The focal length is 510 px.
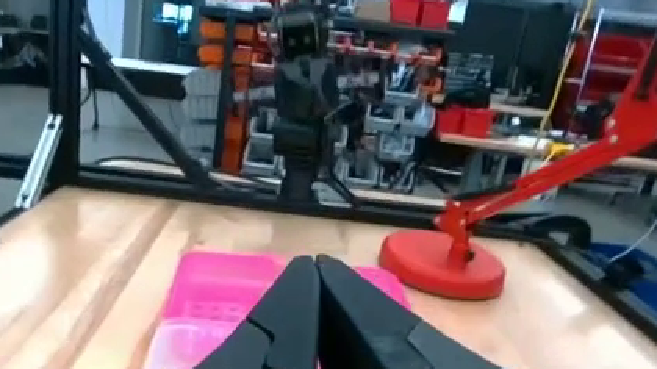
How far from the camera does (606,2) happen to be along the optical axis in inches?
166.82

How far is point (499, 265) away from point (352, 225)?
202 millimetres

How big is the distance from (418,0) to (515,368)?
1.92m

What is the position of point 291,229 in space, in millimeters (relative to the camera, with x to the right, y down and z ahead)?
(-51, 59, 674)

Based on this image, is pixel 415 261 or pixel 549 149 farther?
pixel 549 149

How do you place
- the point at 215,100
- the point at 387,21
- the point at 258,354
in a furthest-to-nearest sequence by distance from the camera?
the point at 215,100 → the point at 387,21 → the point at 258,354

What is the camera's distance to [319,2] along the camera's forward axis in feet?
2.04

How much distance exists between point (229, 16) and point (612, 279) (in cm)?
210.1

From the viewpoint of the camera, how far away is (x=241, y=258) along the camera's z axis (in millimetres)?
492

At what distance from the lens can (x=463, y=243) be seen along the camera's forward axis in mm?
590

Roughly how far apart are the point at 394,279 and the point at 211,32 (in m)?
2.20

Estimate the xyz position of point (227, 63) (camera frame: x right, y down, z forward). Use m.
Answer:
(-0.496, -0.590, 2.431)

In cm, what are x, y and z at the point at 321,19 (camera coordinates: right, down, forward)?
(-1.1, -19.9, 61.6)

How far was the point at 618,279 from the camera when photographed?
639 mm

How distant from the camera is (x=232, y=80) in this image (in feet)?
8.10

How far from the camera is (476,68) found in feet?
11.72

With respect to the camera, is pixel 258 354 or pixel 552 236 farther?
pixel 552 236

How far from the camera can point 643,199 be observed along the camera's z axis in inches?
147.14

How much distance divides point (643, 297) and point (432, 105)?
1.23m

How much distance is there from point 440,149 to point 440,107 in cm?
24.7

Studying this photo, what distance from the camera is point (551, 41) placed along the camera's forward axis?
3631mm

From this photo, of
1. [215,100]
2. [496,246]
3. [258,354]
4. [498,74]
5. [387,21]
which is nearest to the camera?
[258,354]

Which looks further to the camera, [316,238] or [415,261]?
[316,238]
